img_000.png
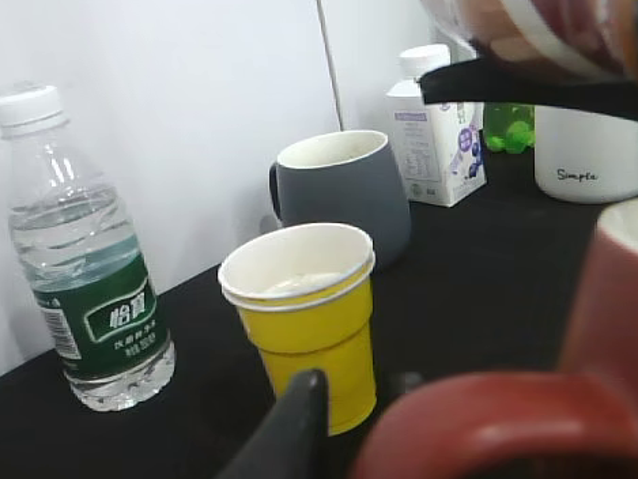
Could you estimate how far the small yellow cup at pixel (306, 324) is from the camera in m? 0.287 meters
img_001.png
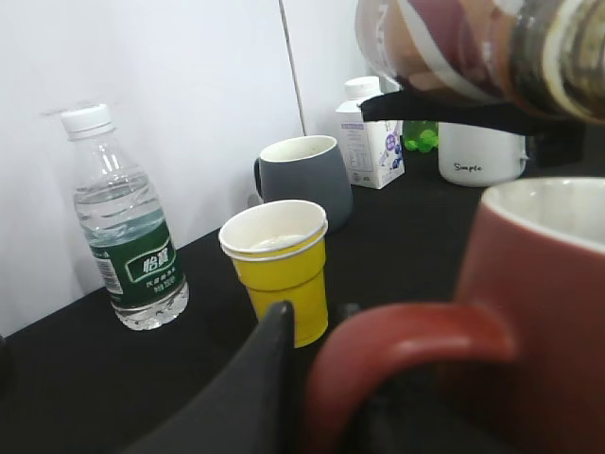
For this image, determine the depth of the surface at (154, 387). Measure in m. 0.307 meters
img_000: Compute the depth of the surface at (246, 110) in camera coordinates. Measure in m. 0.528 meters
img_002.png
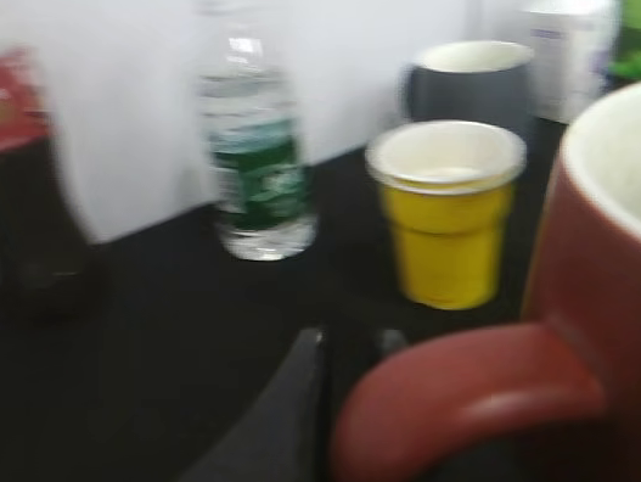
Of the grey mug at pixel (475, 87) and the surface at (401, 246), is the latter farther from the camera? nope
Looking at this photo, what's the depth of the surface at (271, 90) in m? 0.346 meters
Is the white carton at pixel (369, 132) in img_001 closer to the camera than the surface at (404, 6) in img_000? yep
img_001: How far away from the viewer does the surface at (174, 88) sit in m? 0.466 meters
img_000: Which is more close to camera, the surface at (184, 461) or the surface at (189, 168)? the surface at (184, 461)
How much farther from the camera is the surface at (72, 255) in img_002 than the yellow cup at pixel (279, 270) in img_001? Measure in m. 0.062 meters
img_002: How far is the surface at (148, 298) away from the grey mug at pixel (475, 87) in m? 0.261 meters
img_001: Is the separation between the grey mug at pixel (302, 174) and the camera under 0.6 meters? yep
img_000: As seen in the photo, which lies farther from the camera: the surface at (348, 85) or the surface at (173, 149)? the surface at (348, 85)
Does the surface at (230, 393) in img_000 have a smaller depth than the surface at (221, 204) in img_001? yep
